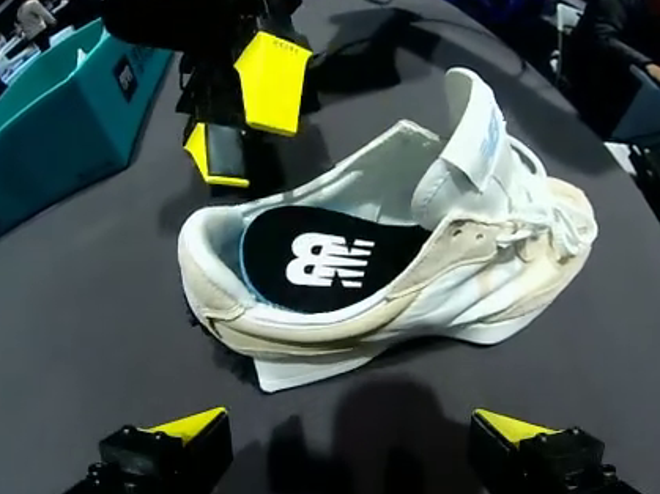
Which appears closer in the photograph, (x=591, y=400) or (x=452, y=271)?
(x=452, y=271)

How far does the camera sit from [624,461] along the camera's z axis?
0.456 ft

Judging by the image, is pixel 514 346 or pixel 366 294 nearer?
pixel 366 294

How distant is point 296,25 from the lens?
20.49 inches

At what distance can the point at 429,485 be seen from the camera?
6.30 inches

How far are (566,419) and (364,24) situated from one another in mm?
642

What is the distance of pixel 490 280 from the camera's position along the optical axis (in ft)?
0.531

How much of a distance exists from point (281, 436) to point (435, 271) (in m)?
0.142

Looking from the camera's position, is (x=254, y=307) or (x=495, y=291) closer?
(x=254, y=307)

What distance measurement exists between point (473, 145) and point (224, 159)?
10.3 cm

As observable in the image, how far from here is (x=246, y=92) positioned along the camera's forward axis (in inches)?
4.74

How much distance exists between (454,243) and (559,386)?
0.160m

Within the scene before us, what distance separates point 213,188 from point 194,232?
191mm

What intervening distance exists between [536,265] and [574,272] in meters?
0.048

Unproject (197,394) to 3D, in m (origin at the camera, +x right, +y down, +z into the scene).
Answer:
(-0.094, 0.097, 0.201)

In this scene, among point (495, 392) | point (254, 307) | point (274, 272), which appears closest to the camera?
point (254, 307)

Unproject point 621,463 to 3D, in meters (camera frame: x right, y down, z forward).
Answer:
(0.224, 0.159, 0.139)

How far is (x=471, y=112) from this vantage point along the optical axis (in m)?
0.104

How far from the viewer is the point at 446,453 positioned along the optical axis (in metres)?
0.170

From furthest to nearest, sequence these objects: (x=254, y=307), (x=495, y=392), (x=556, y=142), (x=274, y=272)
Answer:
(x=556, y=142), (x=495, y=392), (x=274, y=272), (x=254, y=307)

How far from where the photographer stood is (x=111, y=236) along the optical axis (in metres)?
0.281

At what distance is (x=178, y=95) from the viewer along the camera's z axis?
407 mm

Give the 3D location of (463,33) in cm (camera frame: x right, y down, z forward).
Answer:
(23.3, -41.7, 50.1)
